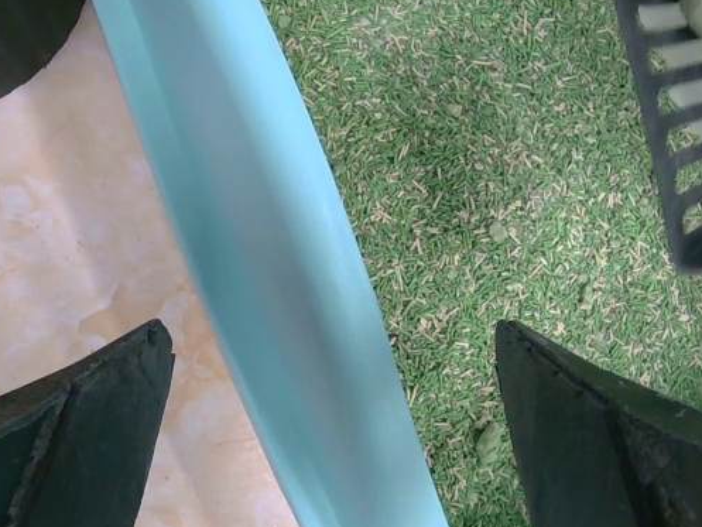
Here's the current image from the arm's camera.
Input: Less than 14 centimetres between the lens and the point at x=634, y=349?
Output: No.
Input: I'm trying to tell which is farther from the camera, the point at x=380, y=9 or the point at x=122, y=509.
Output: The point at x=380, y=9, I'd say.
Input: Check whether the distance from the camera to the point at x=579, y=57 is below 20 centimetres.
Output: No.
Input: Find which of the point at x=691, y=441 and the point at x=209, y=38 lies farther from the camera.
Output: The more distant is the point at x=209, y=38.
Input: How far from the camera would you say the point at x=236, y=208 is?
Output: 17.5 centimetres from the camera.
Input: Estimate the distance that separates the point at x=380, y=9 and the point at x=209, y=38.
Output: 20.0 centimetres
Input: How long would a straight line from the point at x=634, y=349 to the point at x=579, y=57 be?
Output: My estimate is 17.5 centimetres.
